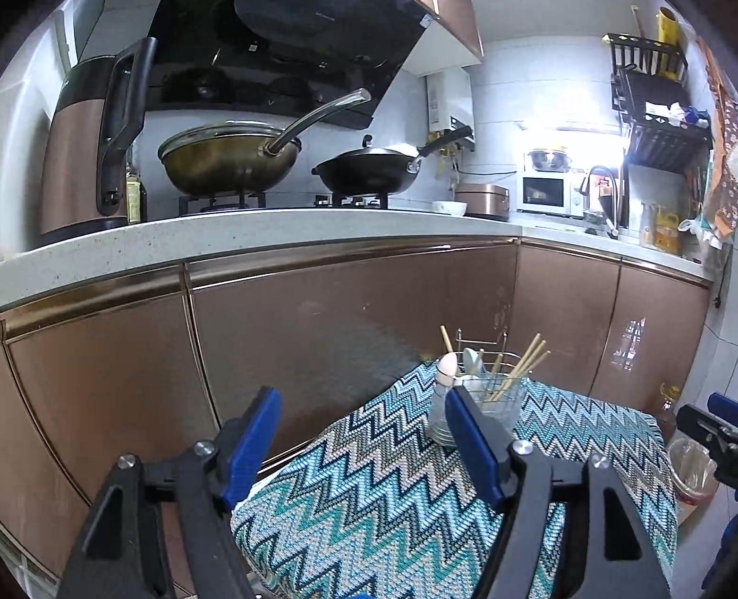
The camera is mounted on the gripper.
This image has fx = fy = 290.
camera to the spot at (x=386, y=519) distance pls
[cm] 27.4 cm, roughly.
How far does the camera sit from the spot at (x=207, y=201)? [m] 0.542 m.
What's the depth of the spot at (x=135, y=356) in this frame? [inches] It's about 9.5 in away.
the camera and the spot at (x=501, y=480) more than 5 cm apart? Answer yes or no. yes
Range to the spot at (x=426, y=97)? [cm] About 134.3 cm.
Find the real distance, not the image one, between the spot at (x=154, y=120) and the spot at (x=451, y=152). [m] About 1.543 m.
